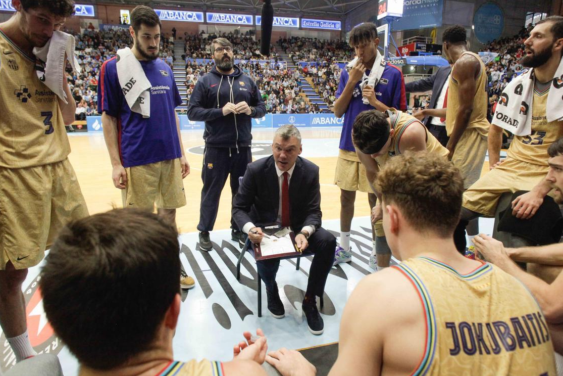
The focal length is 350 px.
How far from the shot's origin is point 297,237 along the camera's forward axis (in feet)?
7.82

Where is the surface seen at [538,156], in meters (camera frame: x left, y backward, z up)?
(-1.65, -2.26, 0.20)

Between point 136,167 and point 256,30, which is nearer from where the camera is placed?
point 136,167

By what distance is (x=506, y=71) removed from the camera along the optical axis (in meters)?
15.7

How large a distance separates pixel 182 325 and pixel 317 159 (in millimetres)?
6167

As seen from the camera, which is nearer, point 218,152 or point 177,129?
point 177,129

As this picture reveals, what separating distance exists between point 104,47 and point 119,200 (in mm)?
20259

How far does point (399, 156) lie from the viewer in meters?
1.28

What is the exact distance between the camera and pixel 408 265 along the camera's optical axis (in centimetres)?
100

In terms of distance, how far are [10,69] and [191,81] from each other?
703 inches

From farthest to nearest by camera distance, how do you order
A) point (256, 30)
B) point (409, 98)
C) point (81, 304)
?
point (256, 30), point (409, 98), point (81, 304)

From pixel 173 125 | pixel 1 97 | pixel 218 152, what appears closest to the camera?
pixel 1 97

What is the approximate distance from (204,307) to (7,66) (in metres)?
1.84

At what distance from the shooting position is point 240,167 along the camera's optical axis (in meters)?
3.58

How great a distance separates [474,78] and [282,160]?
171 cm

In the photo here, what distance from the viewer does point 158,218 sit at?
0.84 metres

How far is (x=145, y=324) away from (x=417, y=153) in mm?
1007

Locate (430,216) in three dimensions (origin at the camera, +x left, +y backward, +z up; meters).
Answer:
(-0.47, -1.11, -0.09)

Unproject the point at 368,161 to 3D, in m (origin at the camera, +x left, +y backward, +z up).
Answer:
(-0.65, -2.66, 0.20)

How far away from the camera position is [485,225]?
4238 mm

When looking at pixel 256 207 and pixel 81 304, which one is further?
pixel 256 207

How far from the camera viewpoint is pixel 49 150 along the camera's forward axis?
1.91 meters

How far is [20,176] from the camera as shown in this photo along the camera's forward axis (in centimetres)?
180
